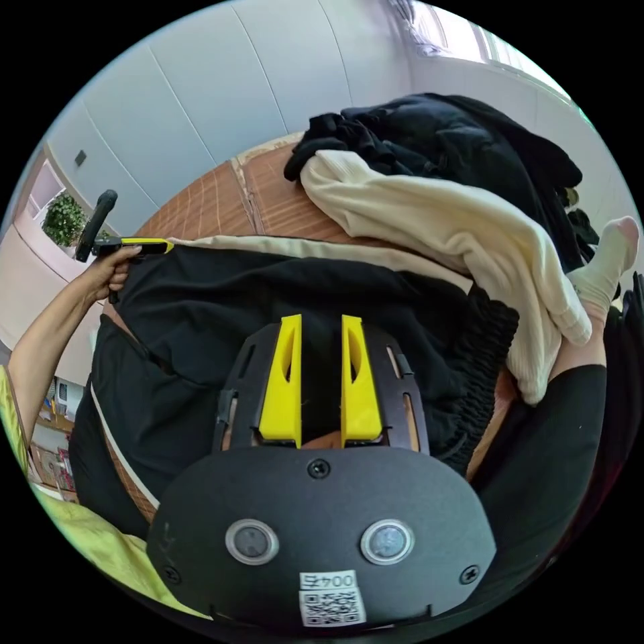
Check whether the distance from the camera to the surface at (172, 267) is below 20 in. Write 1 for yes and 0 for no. 1
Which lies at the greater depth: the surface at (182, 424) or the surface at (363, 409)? surface at (182, 424)
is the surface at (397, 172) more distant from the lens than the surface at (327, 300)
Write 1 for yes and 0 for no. 1
